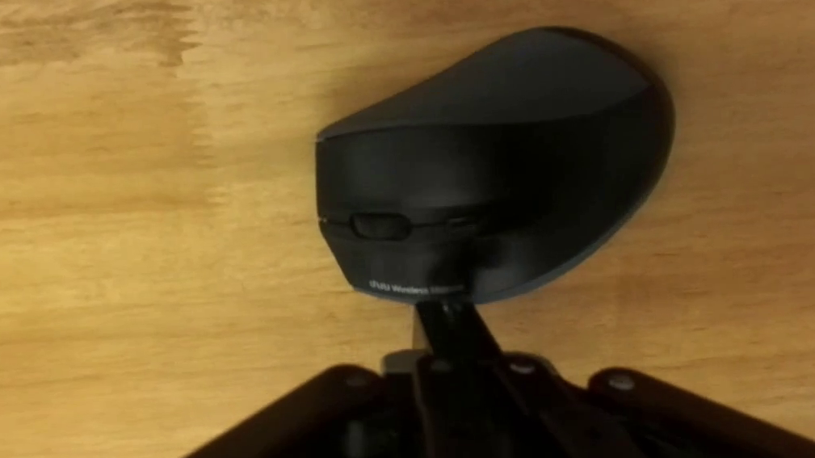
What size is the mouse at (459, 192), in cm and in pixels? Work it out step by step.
True span: about 10.1 cm
Endpoints: (333, 256), (667, 88)
Apparent span = sqrt((667 - 333)^2 + (256 - 88)^2) = 374 px
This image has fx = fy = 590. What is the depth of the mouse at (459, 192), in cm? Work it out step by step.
Depth = focal length * true span / apparent span = 590 * 10.1 / 374 = 15.9 cm
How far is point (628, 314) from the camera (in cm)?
21.5
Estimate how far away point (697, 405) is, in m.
0.112
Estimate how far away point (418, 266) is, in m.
0.158
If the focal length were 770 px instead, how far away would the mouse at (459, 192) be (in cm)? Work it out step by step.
Depth = focal length * true span / apparent span = 770 * 10.1 / 374 = 20.8 cm
